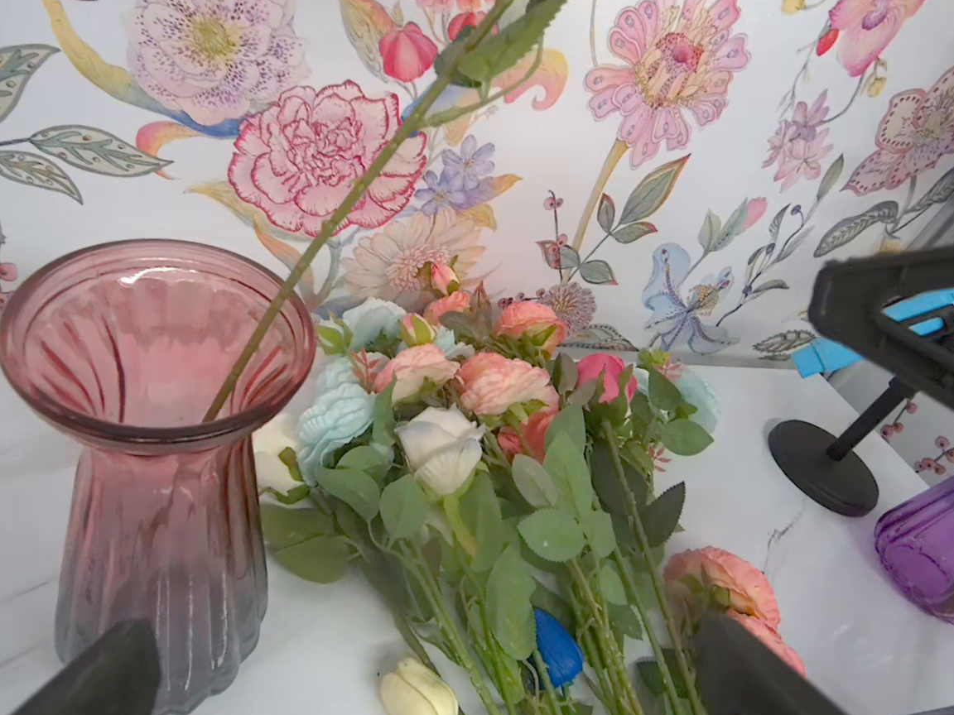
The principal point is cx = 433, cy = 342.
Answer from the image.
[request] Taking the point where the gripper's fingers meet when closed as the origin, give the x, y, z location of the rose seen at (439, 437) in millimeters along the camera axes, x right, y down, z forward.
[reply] [6, 10, 263]
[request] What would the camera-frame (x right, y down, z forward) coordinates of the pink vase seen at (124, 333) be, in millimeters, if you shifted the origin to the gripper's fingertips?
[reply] [-117, -52, 118]
